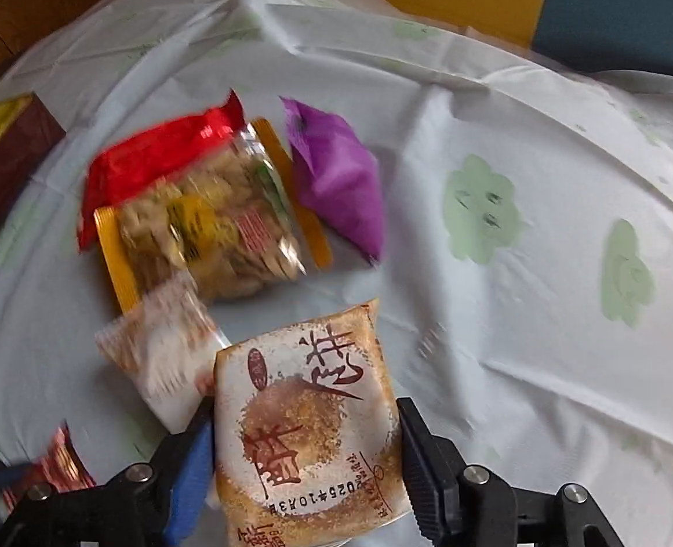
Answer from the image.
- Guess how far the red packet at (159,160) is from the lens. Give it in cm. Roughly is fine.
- about 17 cm
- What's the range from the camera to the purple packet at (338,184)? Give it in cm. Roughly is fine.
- about 12 cm
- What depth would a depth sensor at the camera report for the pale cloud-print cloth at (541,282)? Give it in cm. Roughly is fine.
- about 15 cm
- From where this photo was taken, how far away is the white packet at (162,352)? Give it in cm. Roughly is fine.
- about 12 cm
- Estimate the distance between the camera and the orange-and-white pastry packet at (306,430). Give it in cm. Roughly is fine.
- about 10 cm
